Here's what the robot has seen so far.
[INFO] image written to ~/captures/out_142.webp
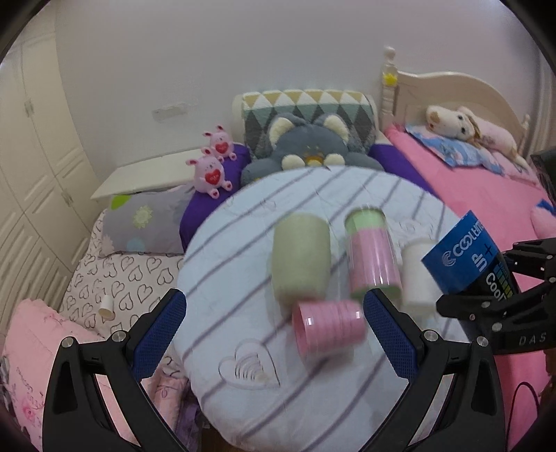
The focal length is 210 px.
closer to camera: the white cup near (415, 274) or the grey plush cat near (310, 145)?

The white cup.

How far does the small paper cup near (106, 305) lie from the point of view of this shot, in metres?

0.66 m.

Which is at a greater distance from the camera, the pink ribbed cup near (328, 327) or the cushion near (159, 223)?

The cushion.

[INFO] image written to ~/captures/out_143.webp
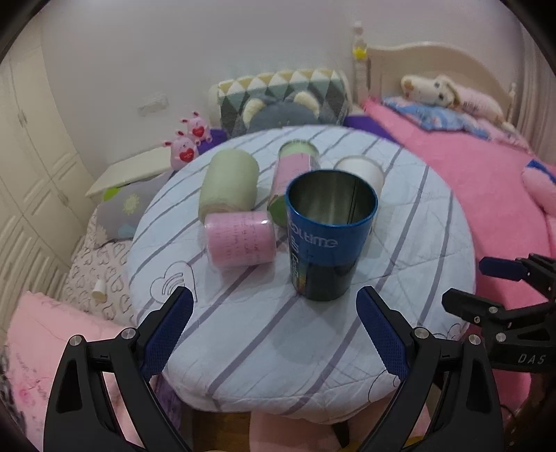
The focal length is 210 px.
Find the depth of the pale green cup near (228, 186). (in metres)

0.25 m.

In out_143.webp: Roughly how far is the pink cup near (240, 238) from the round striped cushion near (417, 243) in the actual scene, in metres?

0.21 m.

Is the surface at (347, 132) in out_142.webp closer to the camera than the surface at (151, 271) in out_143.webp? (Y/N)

N.

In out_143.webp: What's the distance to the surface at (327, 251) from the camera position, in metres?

0.14 m.

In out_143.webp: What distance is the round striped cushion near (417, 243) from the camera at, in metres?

0.22 m.

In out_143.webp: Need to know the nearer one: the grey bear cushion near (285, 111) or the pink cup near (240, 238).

The pink cup.

